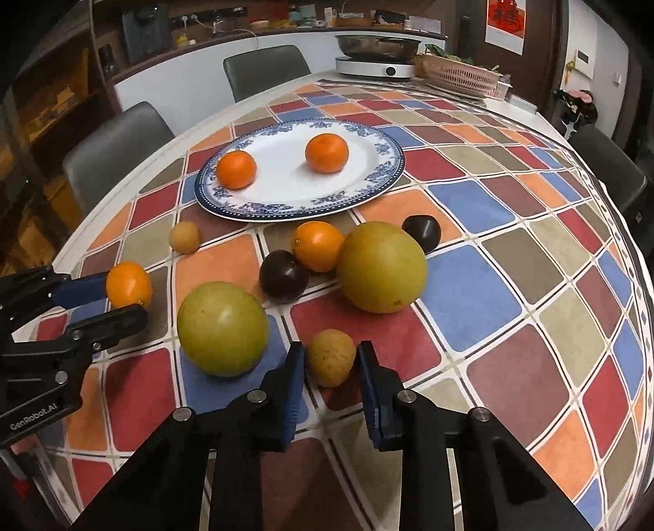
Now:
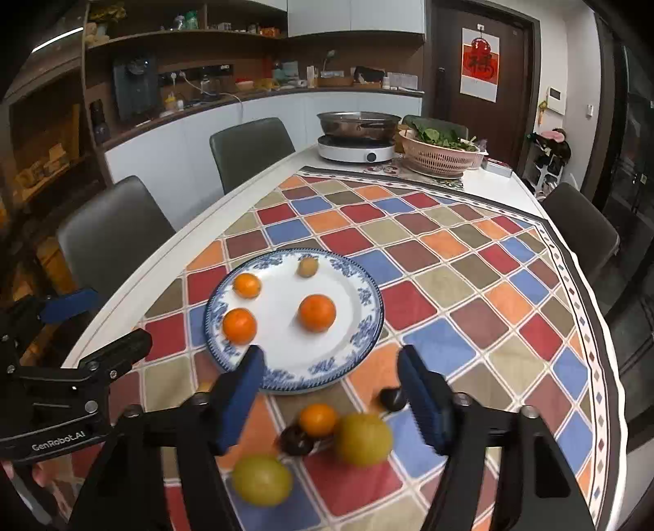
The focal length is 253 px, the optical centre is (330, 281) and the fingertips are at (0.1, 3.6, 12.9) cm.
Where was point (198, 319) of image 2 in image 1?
[193, 179]
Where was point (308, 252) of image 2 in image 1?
[321, 121]
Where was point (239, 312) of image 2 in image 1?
[237, 153]
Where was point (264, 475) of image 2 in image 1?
[223, 308]
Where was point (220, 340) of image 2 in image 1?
[213, 187]
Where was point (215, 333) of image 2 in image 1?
[208, 182]
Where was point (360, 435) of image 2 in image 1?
[374, 249]
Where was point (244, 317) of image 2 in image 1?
[242, 157]
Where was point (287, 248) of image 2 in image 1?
[299, 120]
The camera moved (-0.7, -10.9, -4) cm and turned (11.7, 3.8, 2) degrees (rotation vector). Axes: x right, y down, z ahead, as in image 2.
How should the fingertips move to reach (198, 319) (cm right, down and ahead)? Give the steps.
In image 1: (193, 179)
Lens distortion: too large to triangulate
Estimated depth: about 29.4 cm
Right of the camera: about -17.2 cm
Down from the camera: about 4.9 cm
Offset = (right, down, depth) - fingertips = (-17.2, 4.9, 29.4) - (0.1, 3.6, 12.9) = (-17.3, 1.3, 16.5) cm
Between the fingers? no
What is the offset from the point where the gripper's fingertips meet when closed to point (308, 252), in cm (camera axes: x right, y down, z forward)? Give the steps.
In image 1: (321, 121)
Lens distortion: too large to triangulate
Estimated depth: about 36.6 cm
Right of the camera: about -3.3 cm
Down from the camera: about -4.3 cm
Offset = (right, down, depth) - fingertips = (-3.3, -4.3, 36.6) - (0.1, 3.6, 12.9) = (-3.4, -7.9, 23.7) cm
Between the fingers? no
